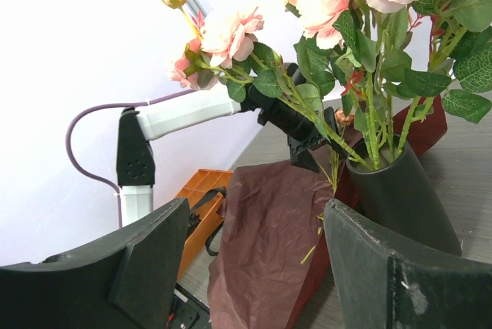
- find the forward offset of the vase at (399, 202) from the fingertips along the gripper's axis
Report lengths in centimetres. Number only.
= 10
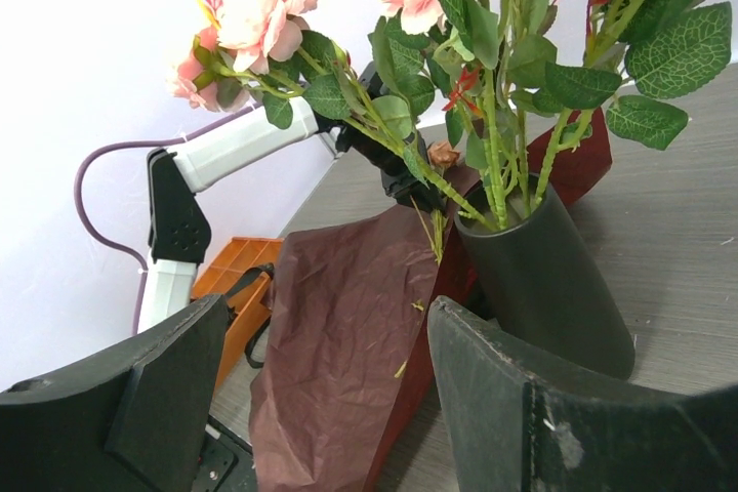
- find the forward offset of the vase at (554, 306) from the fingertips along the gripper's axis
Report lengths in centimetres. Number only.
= 10
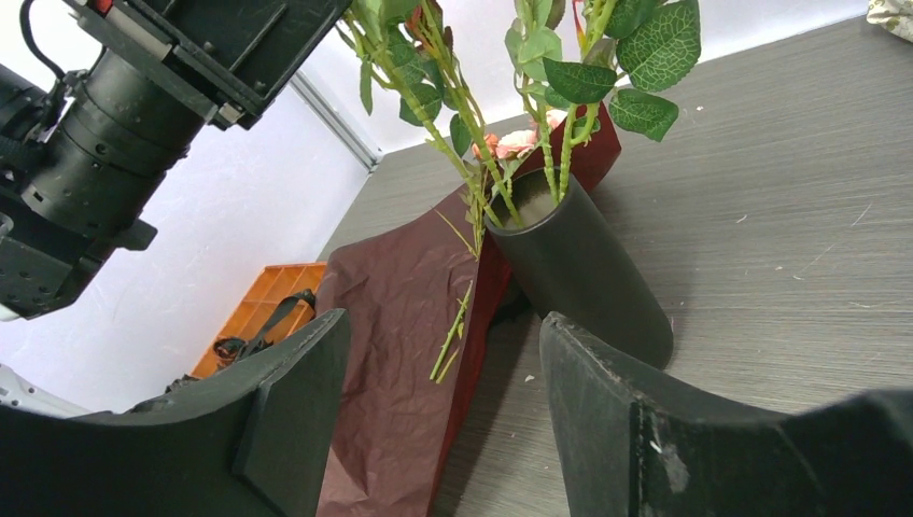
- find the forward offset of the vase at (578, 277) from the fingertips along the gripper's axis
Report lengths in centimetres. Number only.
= 13
